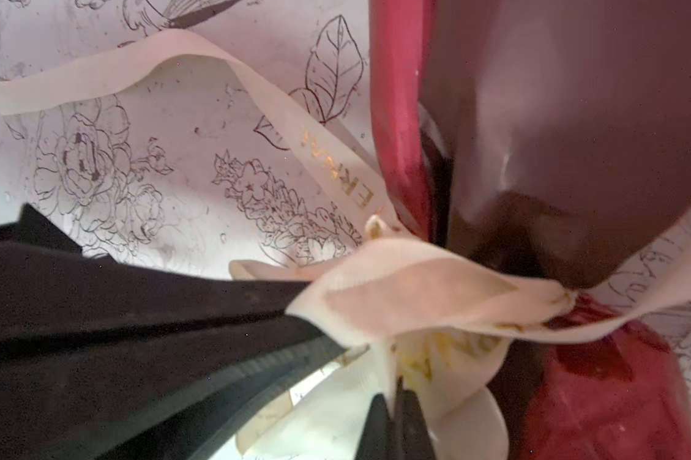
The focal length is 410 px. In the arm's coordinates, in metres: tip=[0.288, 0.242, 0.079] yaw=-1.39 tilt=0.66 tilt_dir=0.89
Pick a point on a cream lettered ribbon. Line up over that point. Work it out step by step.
Cream lettered ribbon: at (436, 314)
Going straight down, the gripper lands at: (469, 326)
Error right in the image ≈ 0.014 m, ignoring height (the point only appears left of the landing spot because of the viewpoint)
Error up in the image ≈ 0.025 m
Image right, in the arm's axes = (cos(yaw), sin(yaw)) = (cos(-1.39), sin(-1.39)) = (0.180, -0.984)
Image up, in the arm's axes = (-sin(yaw), cos(yaw)) = (0.984, 0.180)
Move = error right · image right + error up · image up = 0.014 · (0.180, -0.984) + 0.025 · (0.984, 0.180) = (0.027, -0.009) m
Target = tip + move = (0.288, 0.242) + (0.027, -0.009) = (0.315, 0.233) m
Distance to move = √(0.027² + (-0.009)²) = 0.028 m
Lined up already (within 0.02 m)? 0.028 ≥ 0.02, so no
